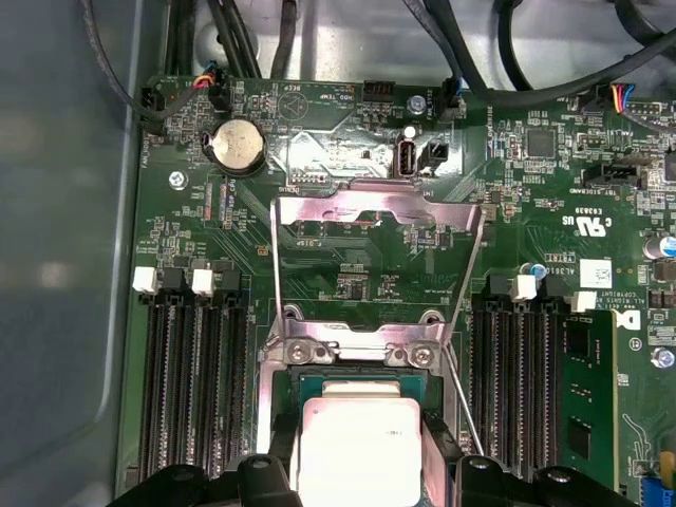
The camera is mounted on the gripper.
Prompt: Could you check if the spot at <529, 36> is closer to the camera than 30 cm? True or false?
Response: True.

